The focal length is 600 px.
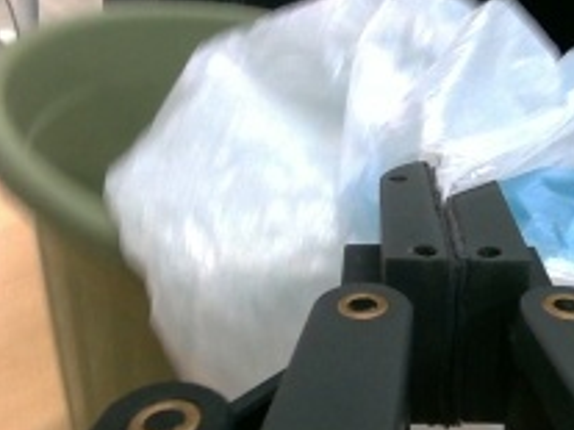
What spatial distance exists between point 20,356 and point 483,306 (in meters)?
0.34

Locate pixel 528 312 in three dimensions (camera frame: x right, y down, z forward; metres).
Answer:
(0.030, 0.012, 0.070)

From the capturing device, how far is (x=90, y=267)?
180 millimetres

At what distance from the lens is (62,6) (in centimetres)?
261.1

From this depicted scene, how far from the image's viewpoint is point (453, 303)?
0.271ft

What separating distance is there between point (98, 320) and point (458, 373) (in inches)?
5.45

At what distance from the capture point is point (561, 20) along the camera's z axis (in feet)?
3.68

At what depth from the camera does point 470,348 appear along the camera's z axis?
0.276 feet

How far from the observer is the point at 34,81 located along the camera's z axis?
24.1 cm

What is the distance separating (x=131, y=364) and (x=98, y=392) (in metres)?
0.03

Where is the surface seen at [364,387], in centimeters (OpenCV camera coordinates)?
(0.8, 1.8, 6.1)

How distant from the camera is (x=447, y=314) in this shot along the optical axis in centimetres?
8.3

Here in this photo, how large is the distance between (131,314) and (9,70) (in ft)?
0.32

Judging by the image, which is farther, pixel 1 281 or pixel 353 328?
pixel 1 281

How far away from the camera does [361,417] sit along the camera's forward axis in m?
0.06

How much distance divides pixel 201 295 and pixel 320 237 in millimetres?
28

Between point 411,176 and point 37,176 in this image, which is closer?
point 411,176

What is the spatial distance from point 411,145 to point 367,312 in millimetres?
57

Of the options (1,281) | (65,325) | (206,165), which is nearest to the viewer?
(206,165)

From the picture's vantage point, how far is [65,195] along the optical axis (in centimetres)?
16.5

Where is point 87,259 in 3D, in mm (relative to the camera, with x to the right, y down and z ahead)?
(-54, 12, 178)

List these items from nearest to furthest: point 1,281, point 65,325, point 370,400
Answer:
point 370,400
point 65,325
point 1,281

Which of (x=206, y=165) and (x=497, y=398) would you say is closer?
(x=497, y=398)
